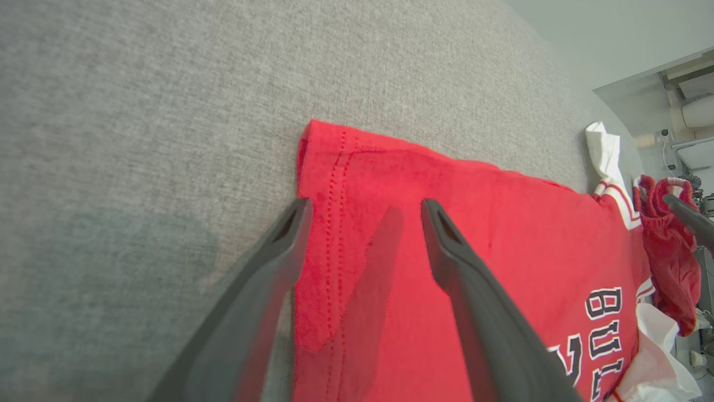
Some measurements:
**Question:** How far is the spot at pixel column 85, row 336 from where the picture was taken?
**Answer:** The depth is 0.065 metres.

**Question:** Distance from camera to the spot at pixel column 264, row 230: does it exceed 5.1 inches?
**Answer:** No

